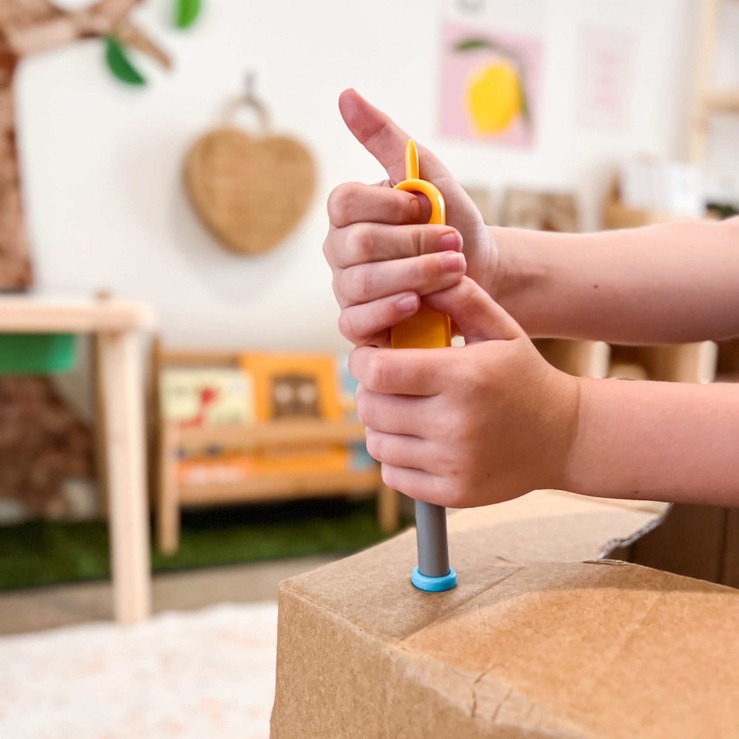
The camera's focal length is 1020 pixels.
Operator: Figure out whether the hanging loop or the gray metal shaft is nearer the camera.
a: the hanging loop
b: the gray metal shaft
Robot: b: the gray metal shaft
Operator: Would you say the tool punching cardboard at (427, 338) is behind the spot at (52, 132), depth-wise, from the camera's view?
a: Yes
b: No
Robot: b: No
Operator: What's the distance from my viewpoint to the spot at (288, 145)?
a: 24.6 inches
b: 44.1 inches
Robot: b: 44.1 inches
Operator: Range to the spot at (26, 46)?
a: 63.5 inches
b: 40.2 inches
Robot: b: 40.2 inches
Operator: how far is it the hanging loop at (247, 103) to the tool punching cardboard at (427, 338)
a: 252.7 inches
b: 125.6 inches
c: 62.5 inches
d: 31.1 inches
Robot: d: 31.1 inches
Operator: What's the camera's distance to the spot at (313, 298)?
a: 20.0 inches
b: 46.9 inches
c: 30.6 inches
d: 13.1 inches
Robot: b: 46.9 inches
